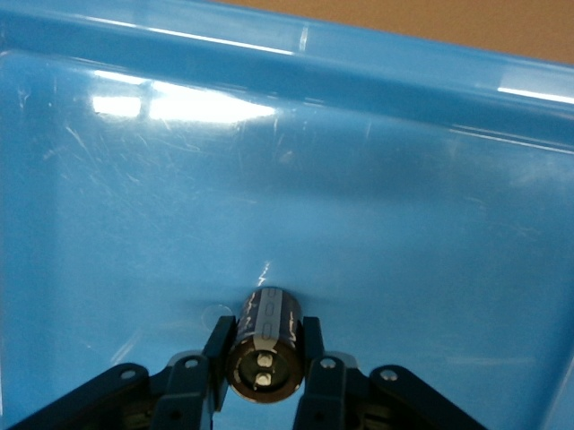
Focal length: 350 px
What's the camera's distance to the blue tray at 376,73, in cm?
approximately 12.7 cm
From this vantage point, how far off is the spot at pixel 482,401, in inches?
approximately 6.9 in
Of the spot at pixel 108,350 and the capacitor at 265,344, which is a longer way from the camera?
the spot at pixel 108,350
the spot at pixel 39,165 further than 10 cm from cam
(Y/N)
Y
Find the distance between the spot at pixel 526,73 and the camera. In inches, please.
approximately 4.9 in
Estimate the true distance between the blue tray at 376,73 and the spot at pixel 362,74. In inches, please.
approximately 0.2 in
